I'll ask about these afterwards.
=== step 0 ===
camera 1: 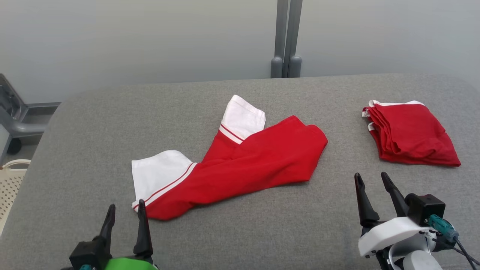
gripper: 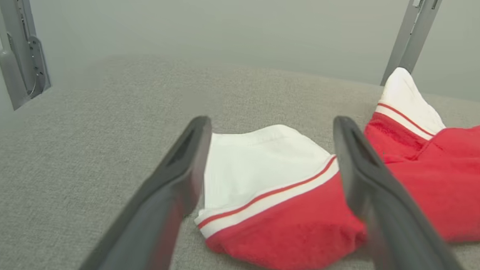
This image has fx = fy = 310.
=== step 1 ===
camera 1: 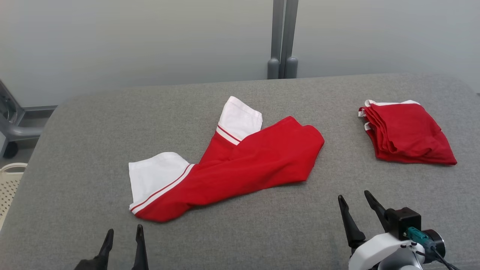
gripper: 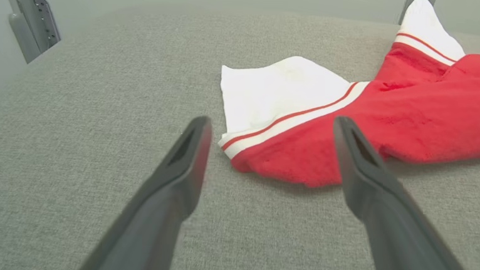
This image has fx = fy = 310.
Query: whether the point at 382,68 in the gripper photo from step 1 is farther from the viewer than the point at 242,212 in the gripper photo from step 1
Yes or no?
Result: yes
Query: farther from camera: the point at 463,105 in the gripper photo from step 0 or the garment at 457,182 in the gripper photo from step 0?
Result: point at 463,105 in the gripper photo from step 0
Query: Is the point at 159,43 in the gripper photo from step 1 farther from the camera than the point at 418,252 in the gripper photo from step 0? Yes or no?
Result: yes
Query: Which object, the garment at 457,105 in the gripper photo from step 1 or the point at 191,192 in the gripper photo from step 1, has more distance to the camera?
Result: garment at 457,105 in the gripper photo from step 1
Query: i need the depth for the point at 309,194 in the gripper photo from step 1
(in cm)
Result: 22
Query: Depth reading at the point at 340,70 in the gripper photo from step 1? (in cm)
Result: 33
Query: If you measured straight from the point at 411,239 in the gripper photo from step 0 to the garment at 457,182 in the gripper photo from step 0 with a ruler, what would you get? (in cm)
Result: 22
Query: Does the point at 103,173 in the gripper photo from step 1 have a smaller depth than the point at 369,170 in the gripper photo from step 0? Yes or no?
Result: no
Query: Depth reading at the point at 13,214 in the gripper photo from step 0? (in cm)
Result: 25
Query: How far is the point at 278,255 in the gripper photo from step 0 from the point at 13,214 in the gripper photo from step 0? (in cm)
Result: 20
